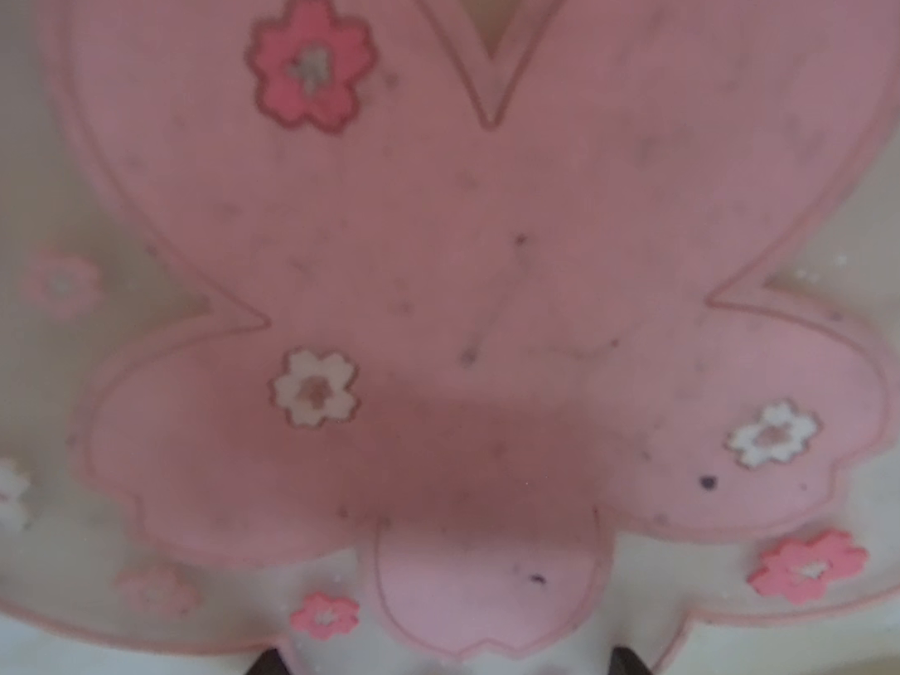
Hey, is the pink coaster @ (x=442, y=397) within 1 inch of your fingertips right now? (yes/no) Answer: No
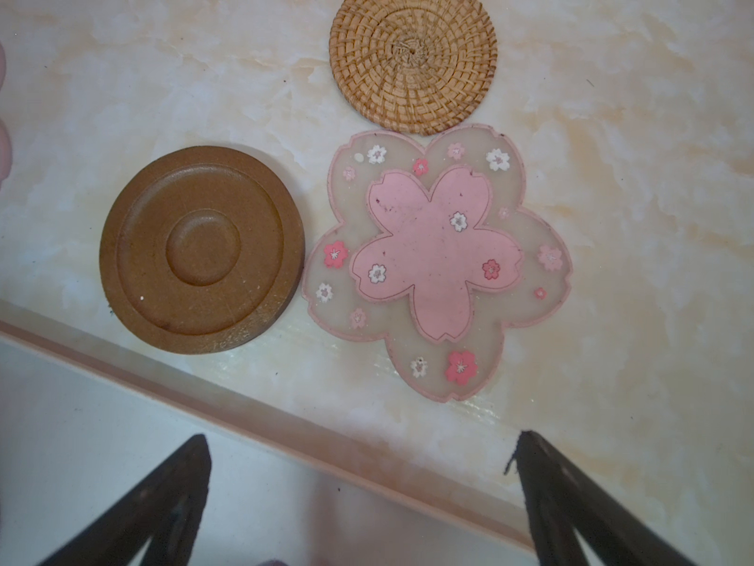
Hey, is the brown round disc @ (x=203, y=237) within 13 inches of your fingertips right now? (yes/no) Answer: Yes
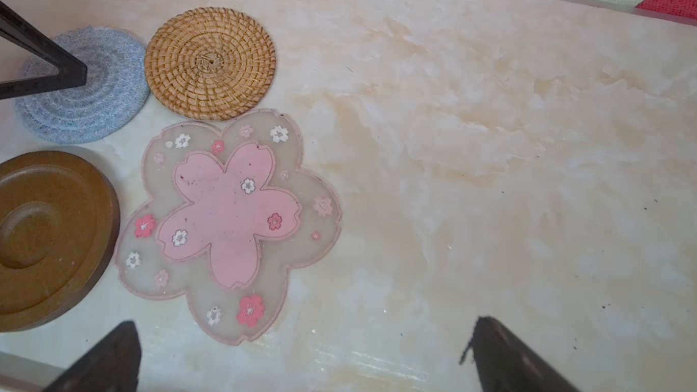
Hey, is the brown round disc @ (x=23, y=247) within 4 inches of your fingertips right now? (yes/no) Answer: No
